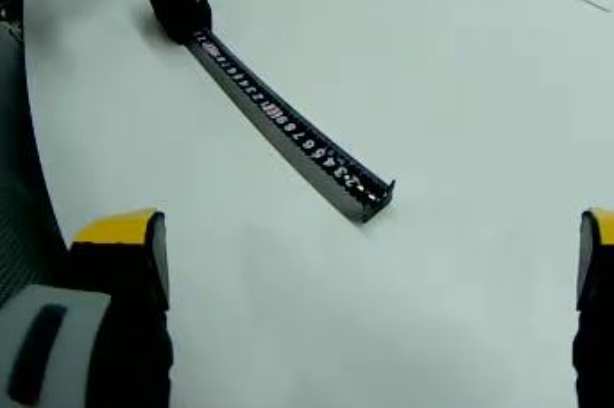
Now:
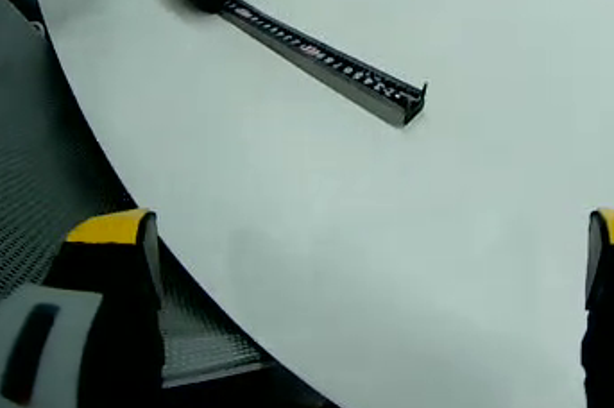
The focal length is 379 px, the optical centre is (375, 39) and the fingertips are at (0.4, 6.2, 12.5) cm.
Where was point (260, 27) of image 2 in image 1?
[225, 70]
